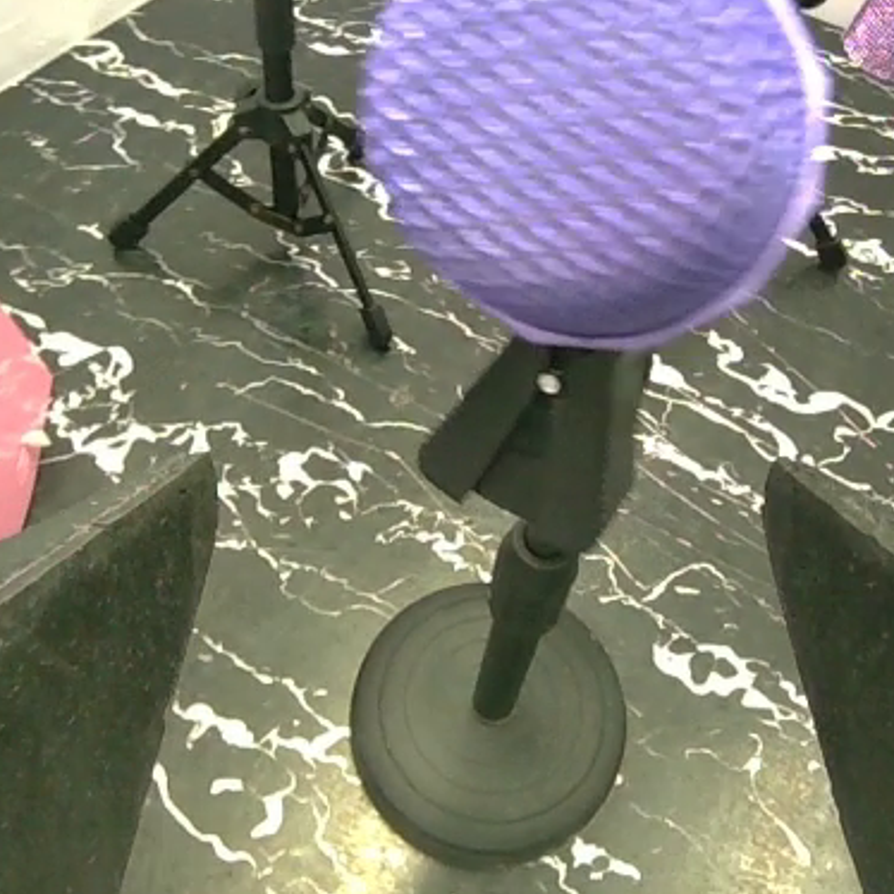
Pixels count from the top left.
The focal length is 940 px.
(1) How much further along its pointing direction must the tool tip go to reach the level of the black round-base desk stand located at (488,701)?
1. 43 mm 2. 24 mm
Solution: 1
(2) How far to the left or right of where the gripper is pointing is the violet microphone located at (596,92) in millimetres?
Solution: right 10 mm
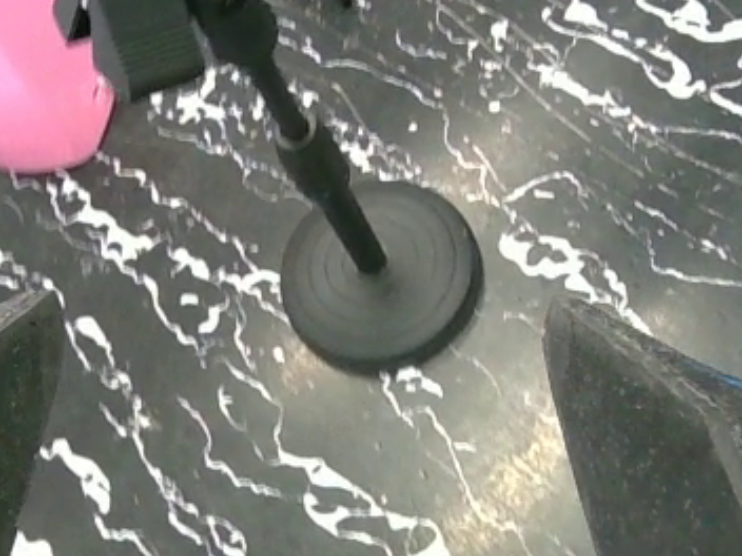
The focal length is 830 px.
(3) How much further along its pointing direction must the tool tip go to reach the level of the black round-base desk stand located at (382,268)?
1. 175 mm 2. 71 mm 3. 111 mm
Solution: 1
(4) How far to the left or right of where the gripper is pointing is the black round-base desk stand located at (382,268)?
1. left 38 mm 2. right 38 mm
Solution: 2
